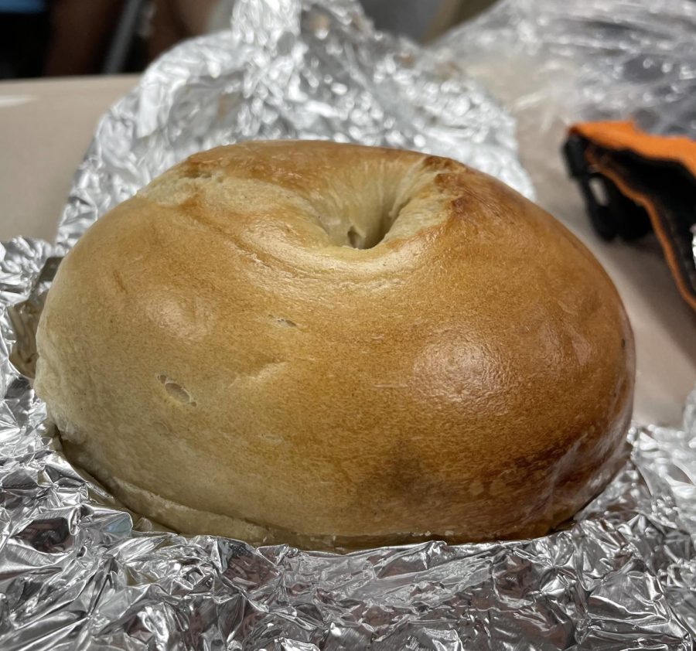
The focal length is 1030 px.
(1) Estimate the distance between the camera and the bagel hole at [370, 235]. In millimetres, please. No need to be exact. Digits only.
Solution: 223
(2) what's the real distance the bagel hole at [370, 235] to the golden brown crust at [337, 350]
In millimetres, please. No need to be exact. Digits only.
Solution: 41
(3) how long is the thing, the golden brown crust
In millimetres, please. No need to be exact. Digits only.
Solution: 113
